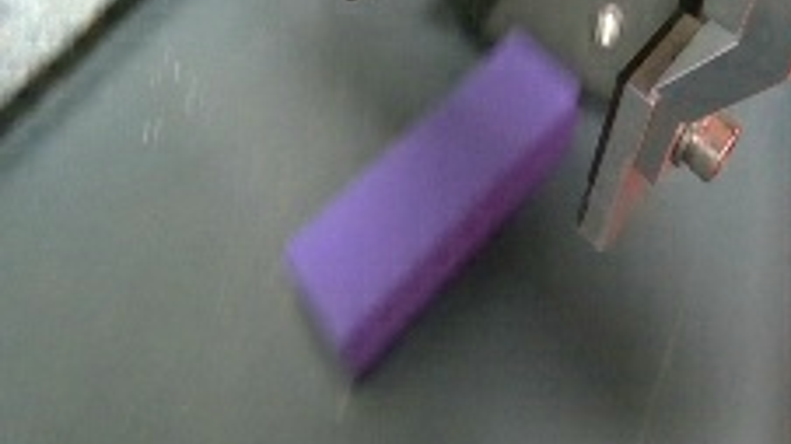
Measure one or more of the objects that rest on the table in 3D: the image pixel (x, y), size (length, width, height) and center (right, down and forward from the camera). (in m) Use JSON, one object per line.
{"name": "purple rectangular block", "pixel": [362, 267], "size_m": [0.102, 0.033, 0.021], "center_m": [0.016, -0.009, 0.180]}

